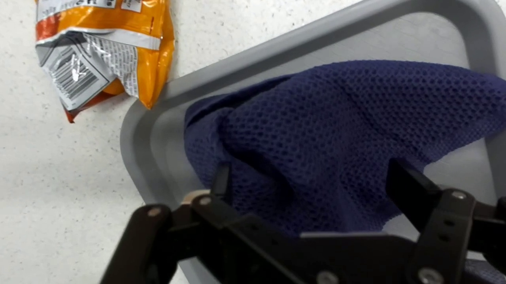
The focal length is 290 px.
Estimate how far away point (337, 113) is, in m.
0.186
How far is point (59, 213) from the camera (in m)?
0.295
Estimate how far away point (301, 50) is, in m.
0.216
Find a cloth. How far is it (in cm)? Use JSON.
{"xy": [324, 118], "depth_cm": 17.8}
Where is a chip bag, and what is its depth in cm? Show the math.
Position in the image: (115, 43)
Edges: (39, 61), (171, 61)
Size in the image = 171 - 39 = 132 px
Actual size ≈ 9.3 cm
Distance from the camera = focal length · actual size / size in the image = 290 · 9.3 / 132 = 20.4 cm
